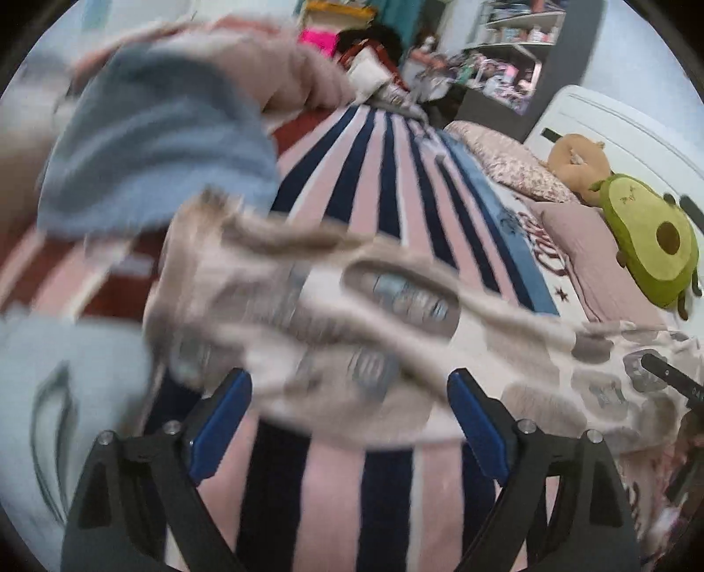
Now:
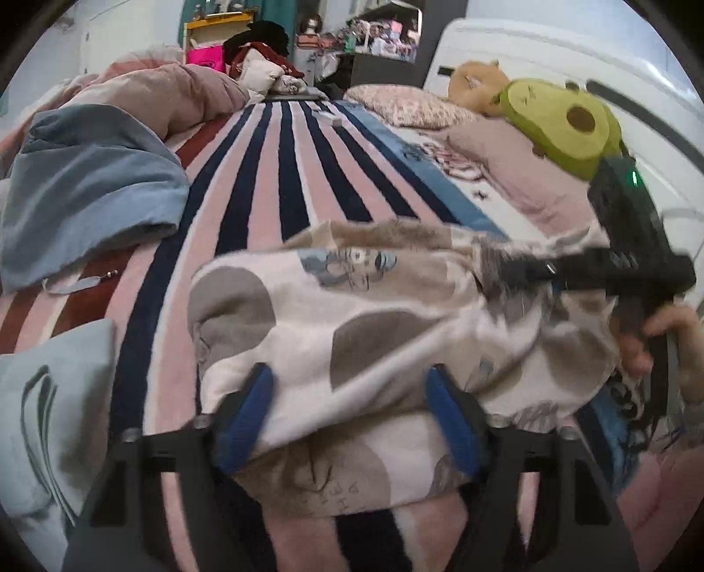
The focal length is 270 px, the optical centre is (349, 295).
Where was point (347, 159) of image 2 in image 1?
[447, 209]
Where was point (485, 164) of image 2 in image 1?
[571, 258]
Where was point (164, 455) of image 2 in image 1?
on the gripper
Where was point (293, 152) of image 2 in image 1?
[394, 181]
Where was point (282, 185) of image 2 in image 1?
[381, 219]
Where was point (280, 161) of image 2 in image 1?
[380, 187]
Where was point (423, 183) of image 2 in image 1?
[514, 264]
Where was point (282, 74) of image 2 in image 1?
[389, 82]
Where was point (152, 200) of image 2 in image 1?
[235, 191]
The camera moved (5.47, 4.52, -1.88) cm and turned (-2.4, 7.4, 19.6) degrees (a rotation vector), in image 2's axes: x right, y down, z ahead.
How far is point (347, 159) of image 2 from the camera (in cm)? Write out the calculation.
Match in image 1: (447, 209)
Lens distortion: too large to triangulate
Estimated depth: about 44.7 cm
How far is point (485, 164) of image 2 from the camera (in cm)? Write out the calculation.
Match in image 1: (571, 258)
Lens distortion: too large to triangulate
Estimated depth: about 48.0 cm
